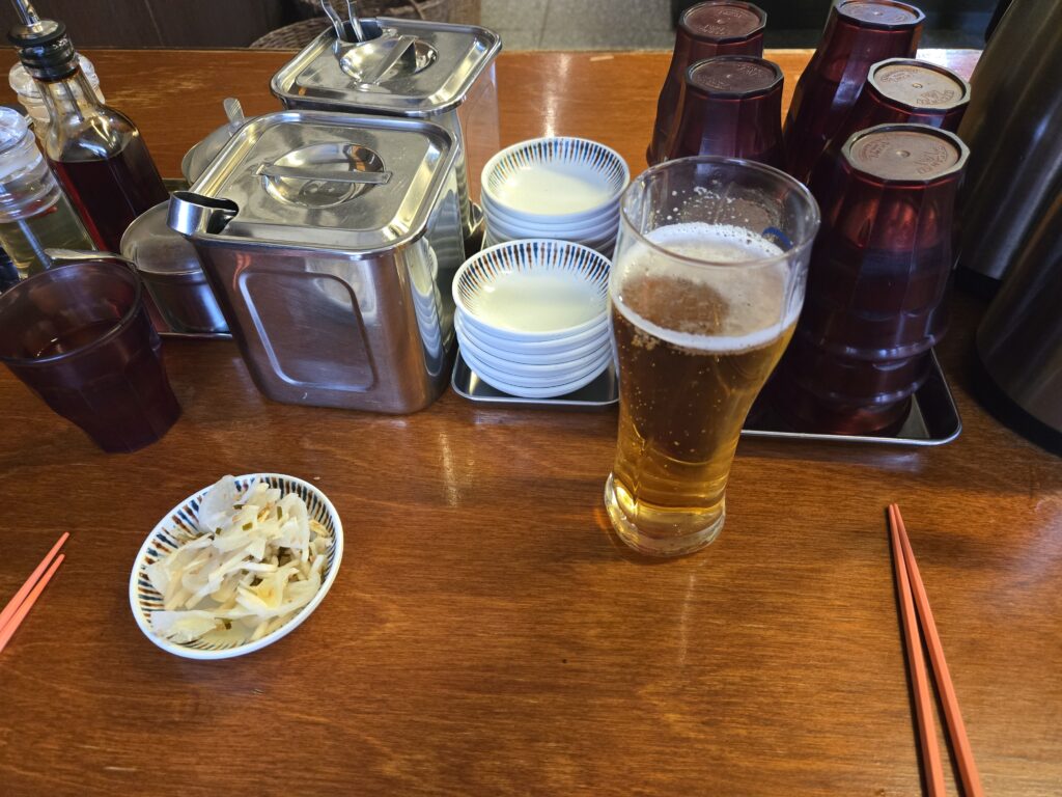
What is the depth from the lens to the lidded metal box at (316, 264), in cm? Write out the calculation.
Opposite edges: (316, 111), (316, 406)
Physical size across the line of sight ~ 17.4 cm
Size in the image = 406 - 111 = 295 px
Focal length ~ 700 px
Distance = focal length * physical size / size in the image = 700 * 17.4 / 295 = 41.3 cm
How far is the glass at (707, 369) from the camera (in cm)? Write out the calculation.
Opposite edges: (730, 158), (665, 555)
Physical size across the line of sight ~ 17.2 cm
Size in the image = sqrt((730 - 665)**2 + (555 - 158)**2) = 402 px
Distance = focal length * physical size / size in the image = 700 * 17.2 / 402 = 30.0 cm
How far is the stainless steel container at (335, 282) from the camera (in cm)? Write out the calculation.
Opposite edges: (316, 111), (318, 407)
Physical size across the line of sight ~ 17.5 cm
Size in the image = sqrt((318 - 316)**2 + (407 - 111)**2) = 296 px
Distance = focal length * physical size / size in the image = 700 * 17.5 / 296 = 41.4 cm
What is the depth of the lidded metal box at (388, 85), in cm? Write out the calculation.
Opposite edges: (271, 80), (480, 236)
Physical size across the line of sight ~ 18.7 cm
Size in the image = sqrt((480 - 271)**2 + (236 - 80)**2) = 261 px
Distance = focal length * physical size / size in the image = 700 * 18.7 / 261 = 50.2 cm
